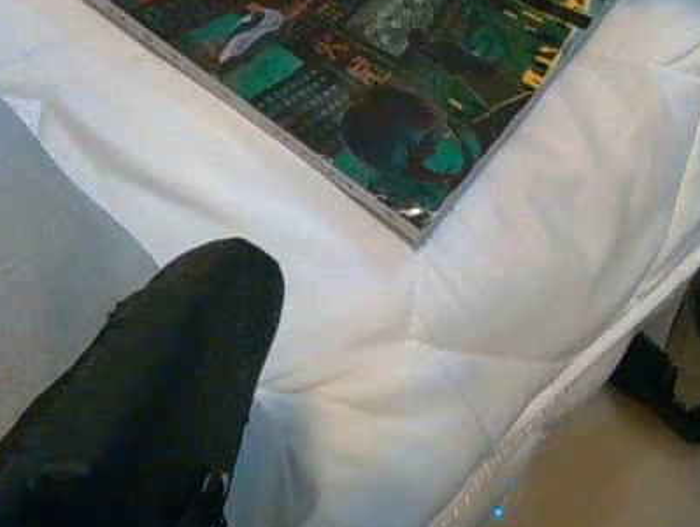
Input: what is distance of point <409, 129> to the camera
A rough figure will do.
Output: Point <409, 129> sits about 10 in away.
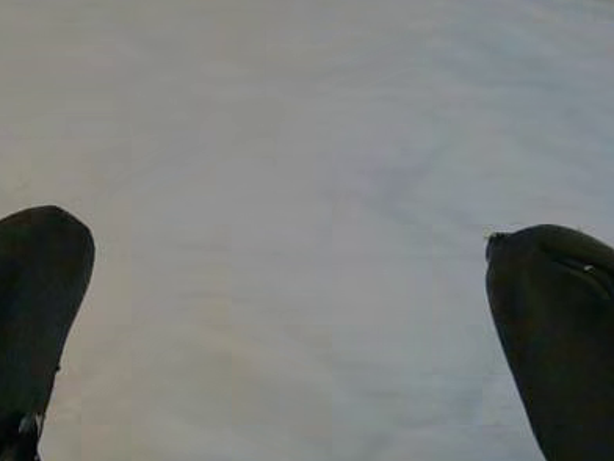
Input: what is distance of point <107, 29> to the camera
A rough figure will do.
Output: Point <107, 29> sits about 21 in away.
